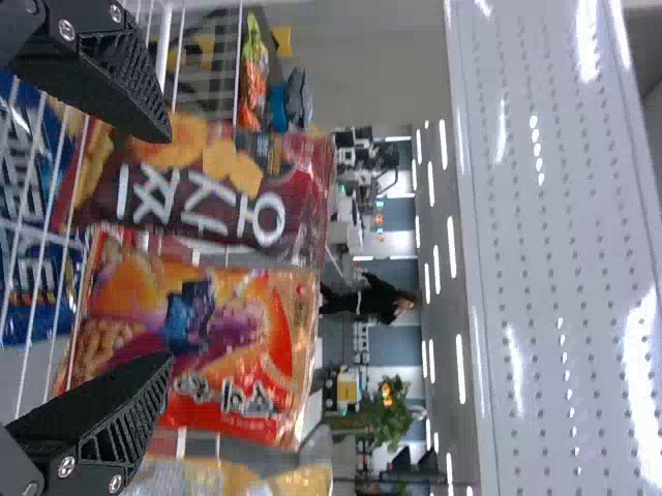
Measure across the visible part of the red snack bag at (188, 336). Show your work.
Real size ≈ 20.4 cm
Opposite edges: (82, 313), (311, 364)
Size in pixels = √((311 − 82)² + (364 − 313)²) = 235 px
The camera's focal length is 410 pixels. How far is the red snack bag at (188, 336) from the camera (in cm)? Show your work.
Depth = focal length × real size / size in pixels = 410 × 20.4 / 235 = 35.6 cm
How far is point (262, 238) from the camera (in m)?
0.40
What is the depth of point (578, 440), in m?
0.34
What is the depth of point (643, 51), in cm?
194.2
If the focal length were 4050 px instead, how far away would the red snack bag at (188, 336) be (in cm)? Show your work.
Depth = focal length × real size / size in pixels = 4050 × 20.4 / 235 = 351.6 cm
